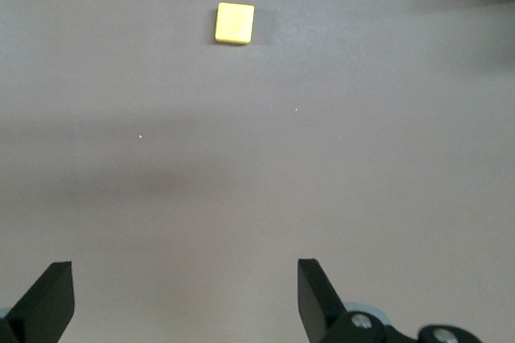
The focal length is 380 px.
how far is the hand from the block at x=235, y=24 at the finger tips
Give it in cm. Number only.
42.0
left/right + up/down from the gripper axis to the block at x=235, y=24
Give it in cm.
4.9 right; 16.0 up
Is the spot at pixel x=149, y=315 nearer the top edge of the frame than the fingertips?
no
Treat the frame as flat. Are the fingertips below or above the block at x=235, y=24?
below
